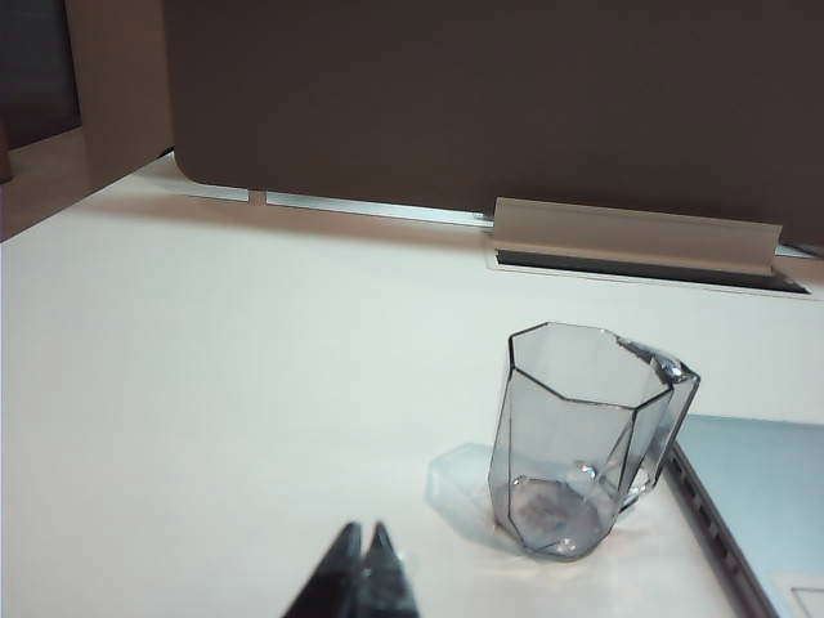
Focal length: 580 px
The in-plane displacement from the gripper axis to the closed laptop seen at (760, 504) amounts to 19.6 cm to the right and 17.4 cm down.
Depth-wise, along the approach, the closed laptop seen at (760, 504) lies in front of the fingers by 17.1 cm.
